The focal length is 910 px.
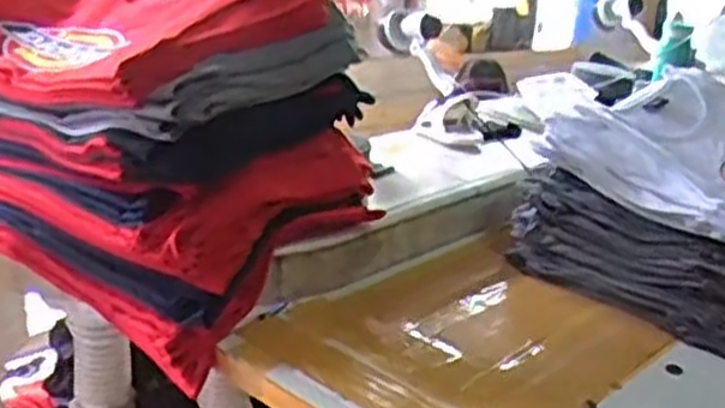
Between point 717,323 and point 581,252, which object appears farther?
point 581,252

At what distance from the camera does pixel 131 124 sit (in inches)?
40.42

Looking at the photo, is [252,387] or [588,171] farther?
[588,171]

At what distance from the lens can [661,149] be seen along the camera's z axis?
52.46 inches

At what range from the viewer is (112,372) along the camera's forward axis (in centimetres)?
140.0

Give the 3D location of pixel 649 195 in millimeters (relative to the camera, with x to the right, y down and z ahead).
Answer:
(405, -13, 1255)

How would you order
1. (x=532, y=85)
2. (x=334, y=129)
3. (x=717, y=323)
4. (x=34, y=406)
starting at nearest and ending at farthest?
(x=717, y=323) < (x=334, y=129) < (x=34, y=406) < (x=532, y=85)

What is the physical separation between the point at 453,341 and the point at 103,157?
0.480 m

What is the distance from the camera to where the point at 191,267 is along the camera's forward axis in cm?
106.6

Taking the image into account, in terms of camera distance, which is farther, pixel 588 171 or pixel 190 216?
pixel 588 171

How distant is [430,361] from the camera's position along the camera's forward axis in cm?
112.6

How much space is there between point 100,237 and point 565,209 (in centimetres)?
64.7

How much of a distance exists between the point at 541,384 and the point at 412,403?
158mm

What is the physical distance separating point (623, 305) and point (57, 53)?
830mm

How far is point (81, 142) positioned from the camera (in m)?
1.060

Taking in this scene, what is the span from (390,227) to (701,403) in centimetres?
49.7

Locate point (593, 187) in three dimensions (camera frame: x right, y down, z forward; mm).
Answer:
(333, -24, 1290)

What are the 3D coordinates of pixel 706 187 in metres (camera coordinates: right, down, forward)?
(0.483, -0.024, 1.246)

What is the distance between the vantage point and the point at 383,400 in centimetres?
104.0

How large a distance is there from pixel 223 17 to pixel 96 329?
1.829 feet

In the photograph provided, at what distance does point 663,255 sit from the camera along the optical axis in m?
1.224

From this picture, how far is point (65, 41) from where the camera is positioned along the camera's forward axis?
1245 mm

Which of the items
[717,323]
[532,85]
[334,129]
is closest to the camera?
[717,323]
